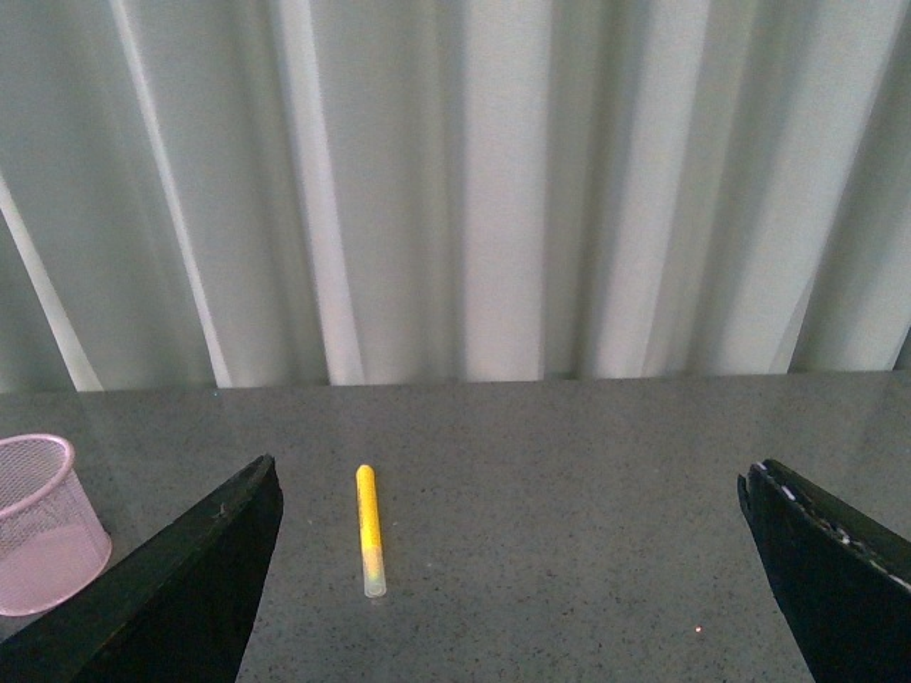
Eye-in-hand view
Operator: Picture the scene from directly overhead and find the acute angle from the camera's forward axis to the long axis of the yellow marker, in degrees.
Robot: 11°.
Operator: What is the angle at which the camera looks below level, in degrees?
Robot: 27°.
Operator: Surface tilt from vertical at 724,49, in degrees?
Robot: 4°.
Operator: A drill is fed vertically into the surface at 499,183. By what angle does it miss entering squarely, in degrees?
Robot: 86°.
